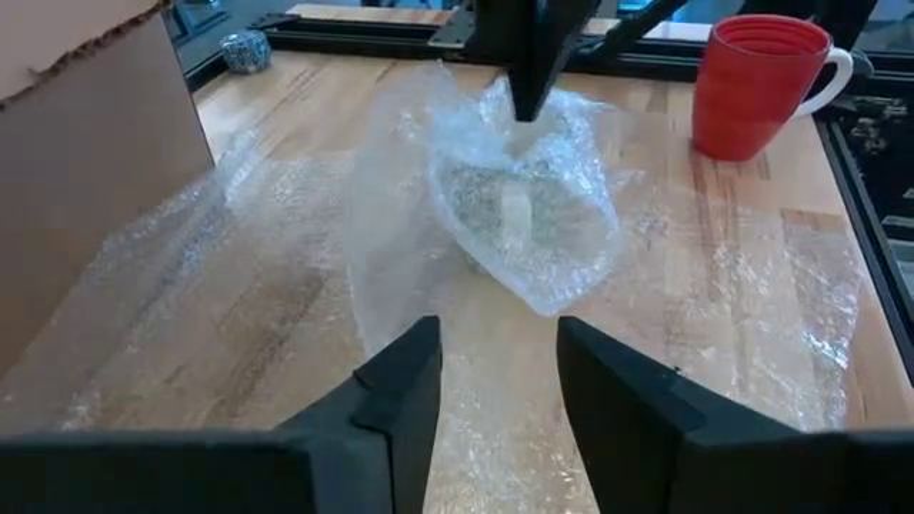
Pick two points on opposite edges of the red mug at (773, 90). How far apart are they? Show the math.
Real span ~ 11.5 cm
Opposite edges: (695, 82), (833, 97)
Apparent span = sqrt((833 - 695)**2 + (97 - 82)**2) = 139 px
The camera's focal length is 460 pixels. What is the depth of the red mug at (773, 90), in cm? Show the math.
Distance from the camera = focal length * real span / apparent span = 460 * 11.5 / 139 = 38.1 cm
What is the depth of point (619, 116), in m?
0.50
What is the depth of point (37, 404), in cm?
29.1
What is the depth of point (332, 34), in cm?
67.6
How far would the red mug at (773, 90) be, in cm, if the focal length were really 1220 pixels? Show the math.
Distance from the camera = focal length * real span / apparent span = 1220 * 11.5 / 139 = 100.9 cm
